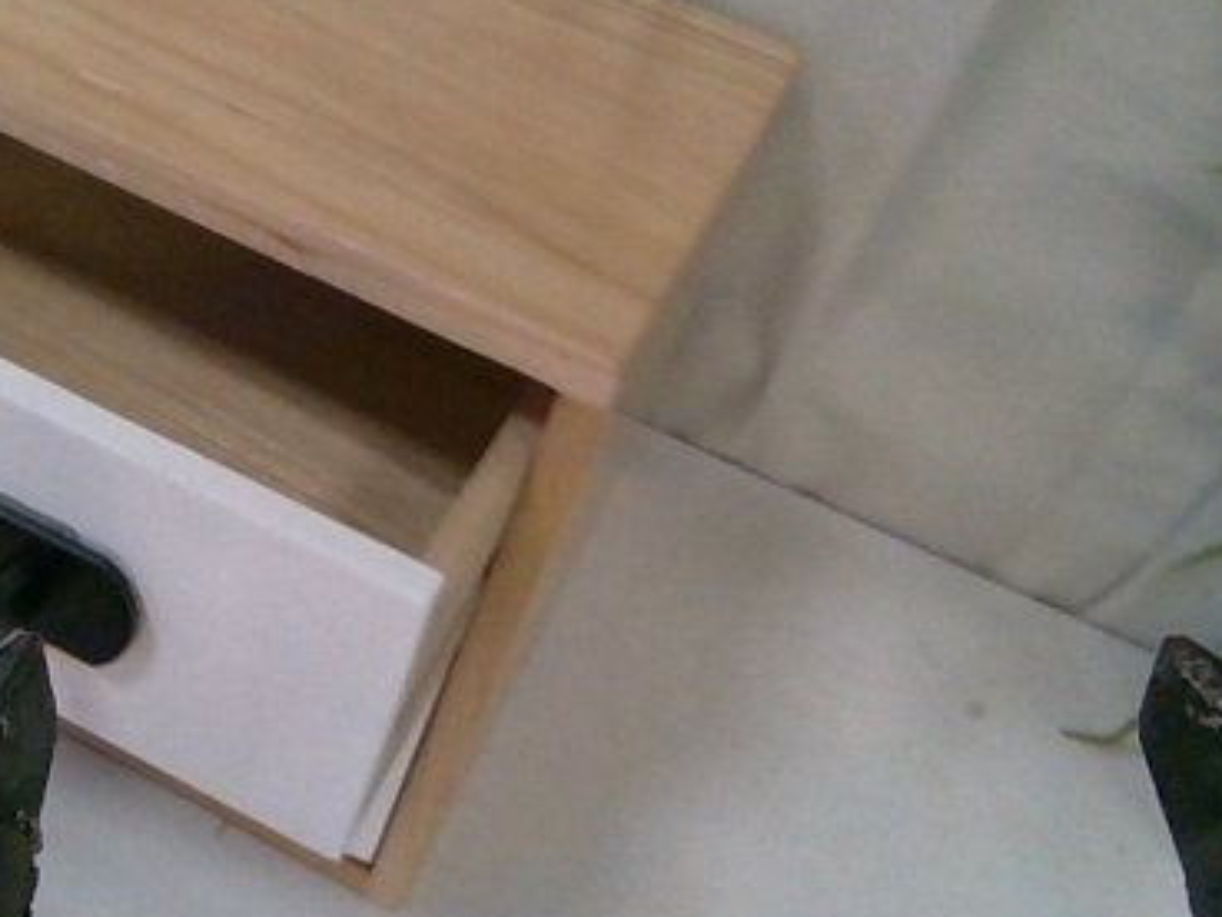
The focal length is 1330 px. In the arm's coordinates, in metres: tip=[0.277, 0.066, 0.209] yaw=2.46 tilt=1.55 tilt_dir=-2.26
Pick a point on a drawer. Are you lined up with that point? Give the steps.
Drawer: pixel (290, 463)
Spot straight below the gripper: below the image
Offset right in the image: about -0.019 m
Offset up in the image: about 0.218 m
Image right, in the arm's axes = (cos(yaw), sin(yaw)) = (cos(2.46), sin(2.46)) = (-0.777, 0.630)
Image up, in the arm's axes = (-sin(yaw), cos(yaw)) = (-0.630, -0.777)
Move = offset right * image right + offset up * image up = -0.019 * (-0.777, 0.630) + 0.218 * (-0.630, -0.777) = (-0.123, -0.181) m
Target = tip + move = (0.277, 0.066) + (-0.123, -0.181) = (0.154, -0.115) m
Distance to move = sqrt((-0.123)^2 + (-0.181)^2) = 0.219 m
Lined up (within 0.02 m)? 0.219 >= 0.02, so no
